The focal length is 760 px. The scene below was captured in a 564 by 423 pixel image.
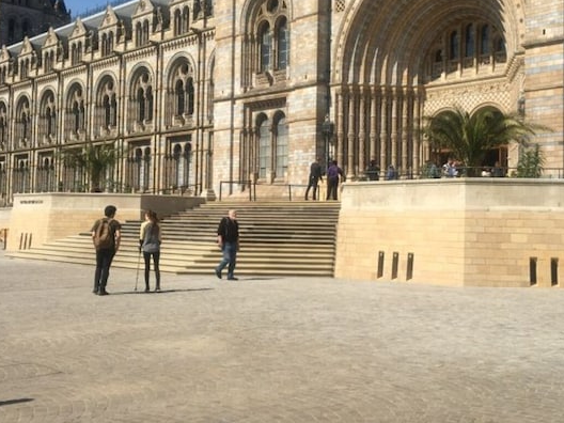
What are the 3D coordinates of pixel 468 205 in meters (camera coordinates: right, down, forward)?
(4.64, -0.15, 18.82)

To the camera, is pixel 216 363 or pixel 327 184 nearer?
pixel 216 363

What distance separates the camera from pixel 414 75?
32.4 metres

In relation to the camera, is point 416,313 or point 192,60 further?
point 192,60

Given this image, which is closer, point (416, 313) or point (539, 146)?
point (416, 313)

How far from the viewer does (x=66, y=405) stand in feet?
23.7

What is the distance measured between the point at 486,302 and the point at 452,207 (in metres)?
4.51

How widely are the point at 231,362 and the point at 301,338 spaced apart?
6.18ft

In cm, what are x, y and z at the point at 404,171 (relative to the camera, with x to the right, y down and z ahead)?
(519, -170, 3213)

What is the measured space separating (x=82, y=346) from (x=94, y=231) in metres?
7.04

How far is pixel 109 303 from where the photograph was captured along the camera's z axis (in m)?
14.8

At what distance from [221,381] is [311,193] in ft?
79.4

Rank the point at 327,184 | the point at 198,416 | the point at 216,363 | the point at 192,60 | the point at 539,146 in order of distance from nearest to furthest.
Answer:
the point at 198,416 → the point at 216,363 → the point at 539,146 → the point at 327,184 → the point at 192,60

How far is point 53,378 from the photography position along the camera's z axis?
27.3ft

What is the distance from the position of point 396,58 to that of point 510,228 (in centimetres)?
1522

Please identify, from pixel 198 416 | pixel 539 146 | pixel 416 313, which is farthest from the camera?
pixel 539 146

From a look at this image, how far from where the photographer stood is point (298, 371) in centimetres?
870

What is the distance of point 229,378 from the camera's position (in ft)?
27.3

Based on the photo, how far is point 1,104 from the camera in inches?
2859

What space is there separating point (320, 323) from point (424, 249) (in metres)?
8.14

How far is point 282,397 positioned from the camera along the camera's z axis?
24.7ft

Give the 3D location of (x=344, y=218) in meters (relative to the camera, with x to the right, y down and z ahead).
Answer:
(1.84, 0.20, 22.41)

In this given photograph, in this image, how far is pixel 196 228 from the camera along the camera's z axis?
26.4 meters
